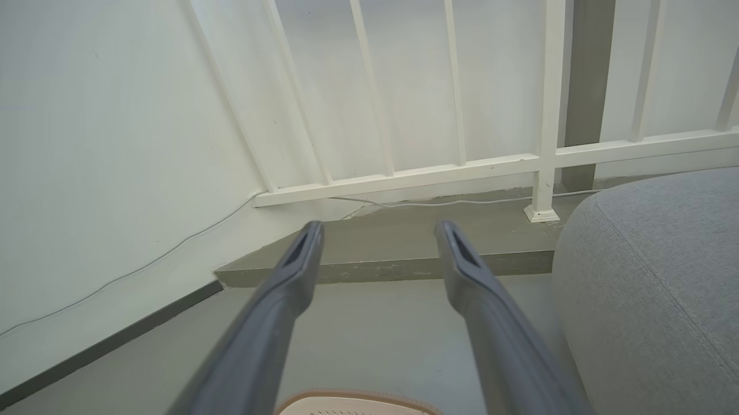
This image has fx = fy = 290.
How far back from the lens is pixel (x=272, y=293)?
1: 52 mm 2: 75 mm
Answer: 2
Who is nearer to the camera, pixel (x=414, y=343) or pixel (x=368, y=93)?
1: pixel (x=368, y=93) 2: pixel (x=414, y=343)
Answer: 2
How far off is pixel (x=275, y=320) from whoever took this picture?
1: 35 mm 2: 69 mm
Answer: 2
How far off is pixel (x=277, y=77) from whoever took this picture?
1: 1949 mm 2: 544 mm 3: 833 mm 4: 1274 mm
Answer: 3
What's the distance to pixel (x=453, y=336) from the camera position?
1: 156 mm 2: 592 mm 3: 304 mm
Answer: 2
Can you tell how far pixel (x=65, y=157) is from the camera?
1: 957 mm 2: 626 mm
Answer: 2
Estimate the real-world distance between pixel (x=453, y=336) and pixel (x=65, y=157).
1: 1752 mm 2: 5700 mm 3: 972 mm 4: 3160 mm
Answer: 3
how far is it pixel (x=368, y=93) to pixel (x=277, y=77)
1: 279 mm 2: 776 mm 3: 552 mm 4: 393 mm
Answer: 1
